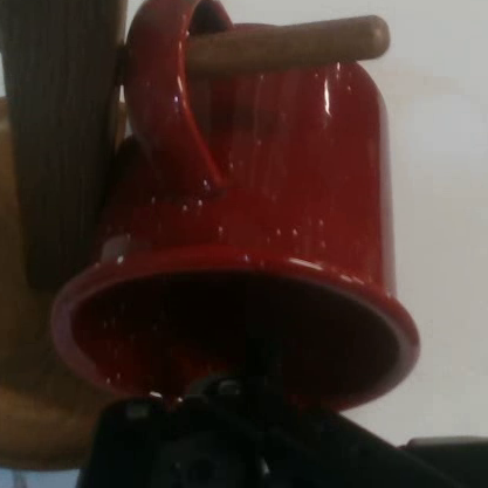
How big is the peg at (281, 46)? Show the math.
Actual size ≈ 4.4 cm
Edges: (186, 57), (389, 35)
Size in the image = sqrt((389 - 186)^2 + (57 - 35)^2) = 204 px
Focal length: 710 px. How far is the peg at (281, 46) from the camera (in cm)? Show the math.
Depth = focal length * actual size / size in the image = 710 * 4.4 / 204 = 15.3 cm
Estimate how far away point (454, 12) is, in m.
0.400
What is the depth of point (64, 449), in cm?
23.3
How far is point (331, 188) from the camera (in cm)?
18.0
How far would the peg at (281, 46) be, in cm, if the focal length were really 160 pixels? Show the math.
Depth = focal length * actual size / size in the image = 160 * 4.4 / 204 = 3.5 cm
